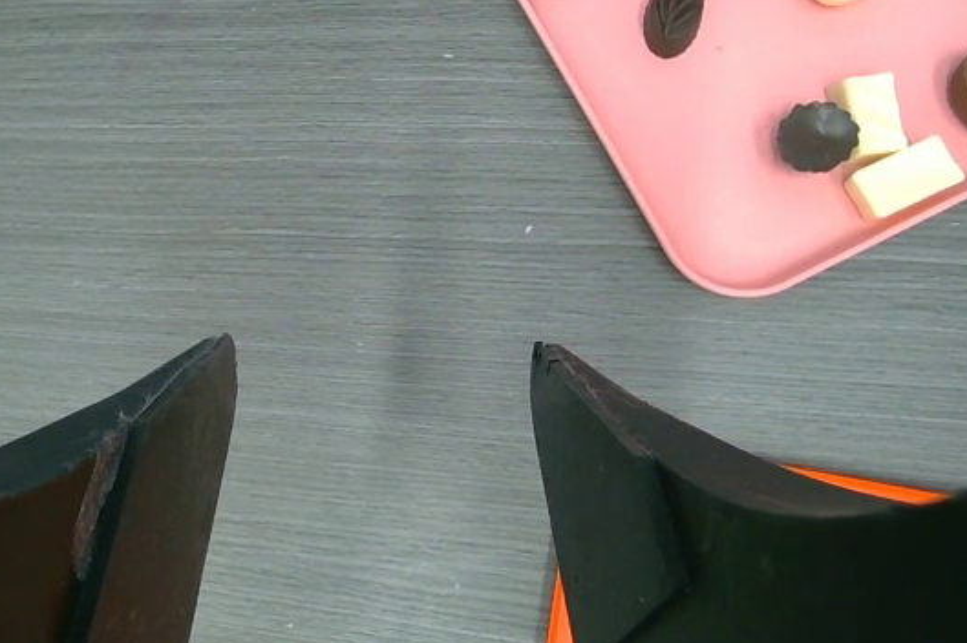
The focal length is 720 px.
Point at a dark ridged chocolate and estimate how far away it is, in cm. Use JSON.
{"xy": [675, 8], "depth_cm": 30.5}
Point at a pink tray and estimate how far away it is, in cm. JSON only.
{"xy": [748, 227], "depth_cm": 30.3}
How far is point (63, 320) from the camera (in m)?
0.35
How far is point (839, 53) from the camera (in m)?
0.31
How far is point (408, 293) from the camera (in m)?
0.32
